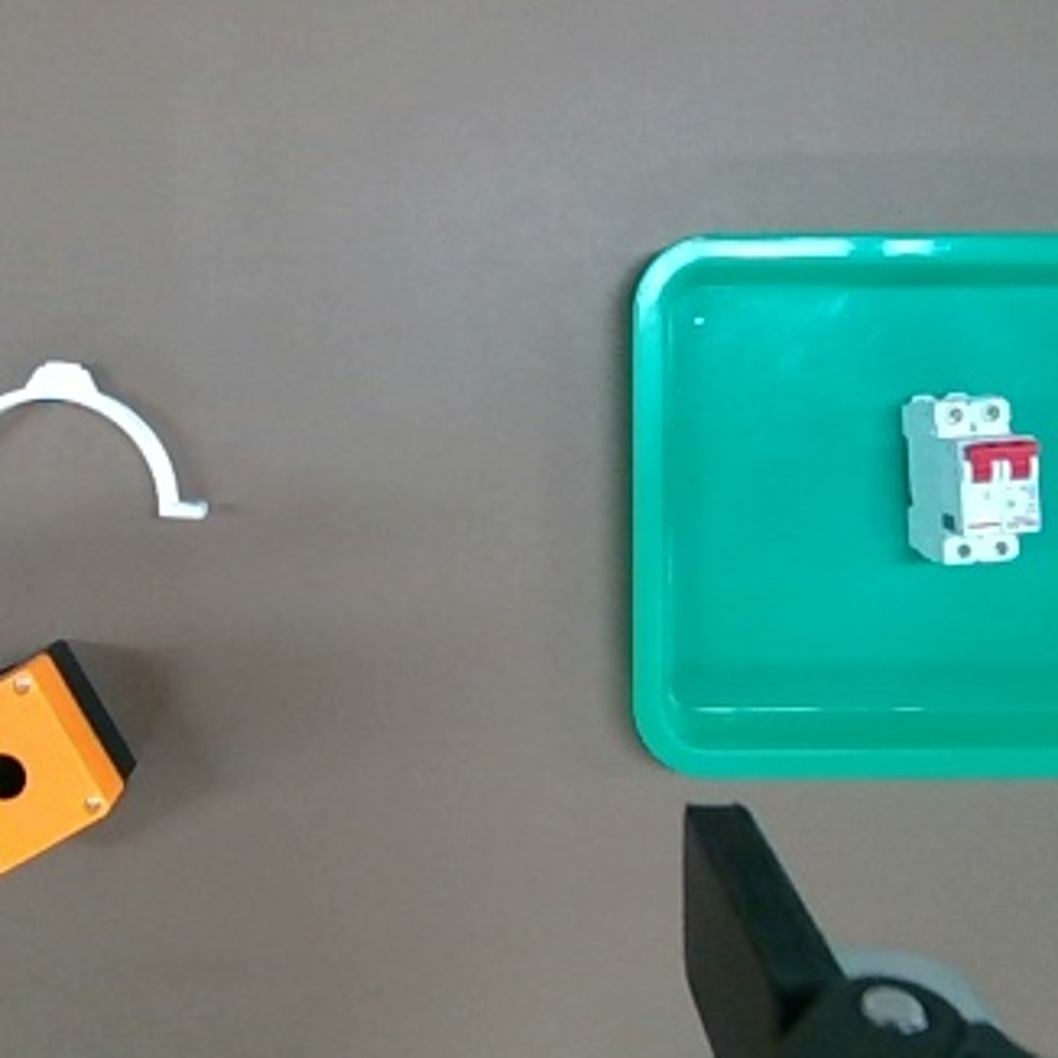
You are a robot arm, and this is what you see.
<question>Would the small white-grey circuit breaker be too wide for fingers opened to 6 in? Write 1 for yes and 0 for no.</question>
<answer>0</answer>
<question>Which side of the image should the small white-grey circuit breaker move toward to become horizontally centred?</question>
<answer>left</answer>
